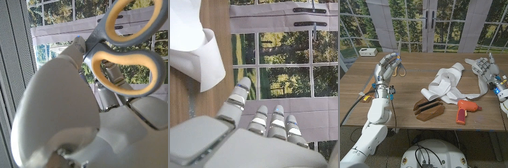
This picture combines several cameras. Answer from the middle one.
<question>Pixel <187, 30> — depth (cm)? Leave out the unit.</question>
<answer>29.8</answer>
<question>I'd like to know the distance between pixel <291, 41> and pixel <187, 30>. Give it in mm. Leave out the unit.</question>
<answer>371</answer>
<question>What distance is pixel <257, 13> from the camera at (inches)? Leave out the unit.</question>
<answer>24.3</answer>
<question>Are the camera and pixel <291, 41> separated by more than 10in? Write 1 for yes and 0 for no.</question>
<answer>1</answer>
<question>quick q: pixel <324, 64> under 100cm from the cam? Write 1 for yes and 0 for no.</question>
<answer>1</answer>
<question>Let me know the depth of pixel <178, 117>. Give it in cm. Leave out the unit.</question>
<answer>28.0</answer>
